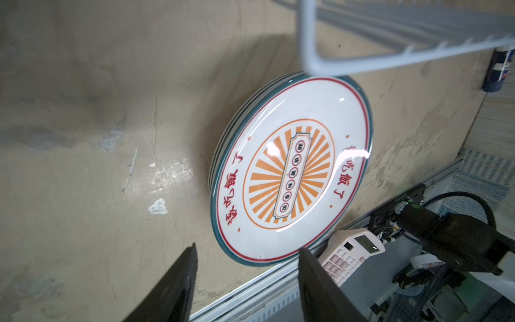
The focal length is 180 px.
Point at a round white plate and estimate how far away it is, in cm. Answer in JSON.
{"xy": [290, 165], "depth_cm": 19.2}
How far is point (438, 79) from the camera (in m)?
0.31
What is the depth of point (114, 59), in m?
0.12
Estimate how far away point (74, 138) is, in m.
0.12
